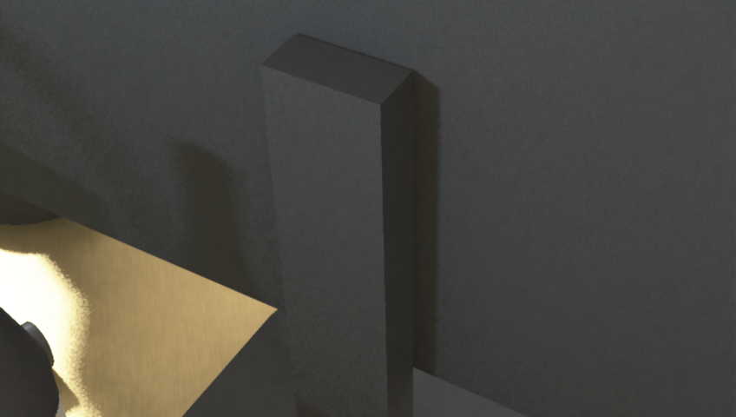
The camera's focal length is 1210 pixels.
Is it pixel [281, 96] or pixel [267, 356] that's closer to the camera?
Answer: Pixel [281, 96]
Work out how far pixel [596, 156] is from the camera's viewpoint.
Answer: 45.1 cm
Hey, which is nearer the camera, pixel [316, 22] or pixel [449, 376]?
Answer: Pixel [316, 22]
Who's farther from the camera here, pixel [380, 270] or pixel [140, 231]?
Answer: Pixel [140, 231]
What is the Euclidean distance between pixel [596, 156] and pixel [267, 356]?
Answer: 32.5 cm
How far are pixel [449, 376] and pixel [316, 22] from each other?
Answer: 19.2 cm
